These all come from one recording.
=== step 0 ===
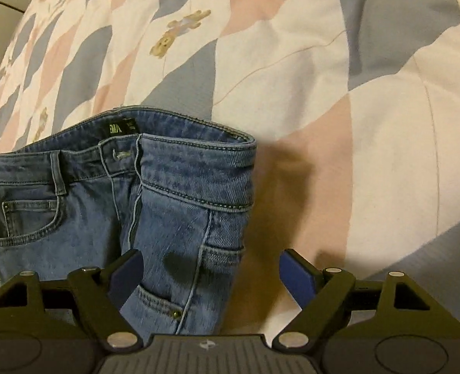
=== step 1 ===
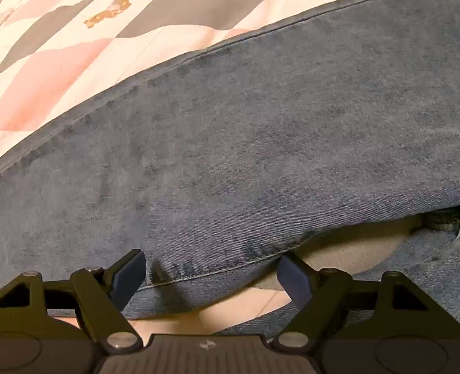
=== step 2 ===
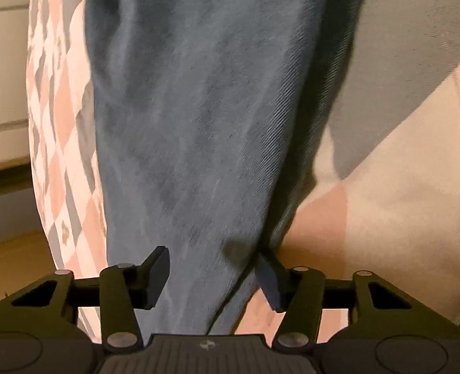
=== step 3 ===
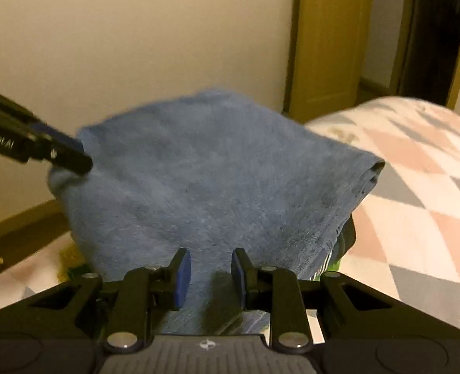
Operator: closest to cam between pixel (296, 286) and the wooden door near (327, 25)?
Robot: Pixel (296, 286) sits closer.
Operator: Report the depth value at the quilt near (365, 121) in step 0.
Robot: The camera is 18.5 centimeters from the quilt near (365, 121) in step 0.
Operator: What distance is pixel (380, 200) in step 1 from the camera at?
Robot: Around 13.0 centimeters.
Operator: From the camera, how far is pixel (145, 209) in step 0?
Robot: Close to 19.9 centimeters.
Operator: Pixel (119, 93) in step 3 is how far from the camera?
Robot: Roughly 113.6 centimeters from the viewpoint.
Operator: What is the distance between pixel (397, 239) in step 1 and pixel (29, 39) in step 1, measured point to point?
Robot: They're about 53.1 centimeters apart.
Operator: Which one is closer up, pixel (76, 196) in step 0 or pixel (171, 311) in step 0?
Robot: Closer: pixel (171, 311) in step 0
